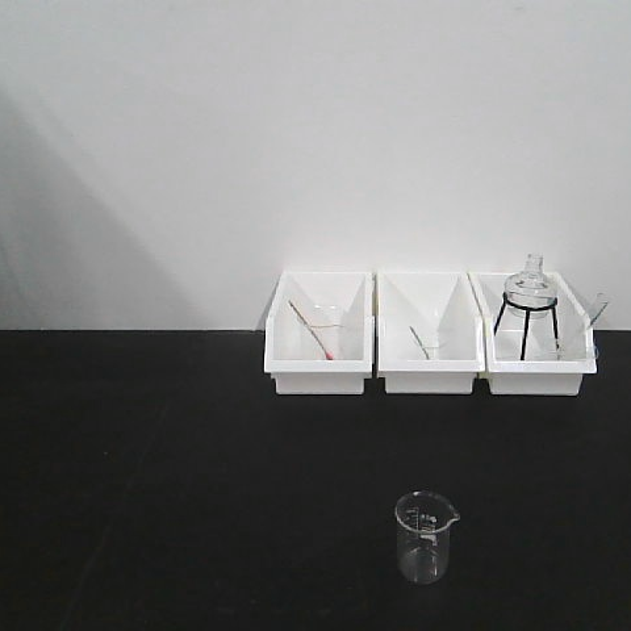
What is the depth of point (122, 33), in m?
0.960
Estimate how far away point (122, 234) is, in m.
1.086
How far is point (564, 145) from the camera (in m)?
1.028
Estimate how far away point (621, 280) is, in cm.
112.2
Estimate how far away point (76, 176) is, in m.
1.044
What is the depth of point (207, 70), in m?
0.979
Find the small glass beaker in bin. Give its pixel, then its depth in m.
(322, 317), 1.117 m
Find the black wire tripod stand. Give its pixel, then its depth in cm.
(550, 306), 105.0 cm
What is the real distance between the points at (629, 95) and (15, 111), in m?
0.948
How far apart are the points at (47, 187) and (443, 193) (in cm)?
64.1
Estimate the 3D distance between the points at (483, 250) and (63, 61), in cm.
71.3
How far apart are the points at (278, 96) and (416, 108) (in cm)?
21.2
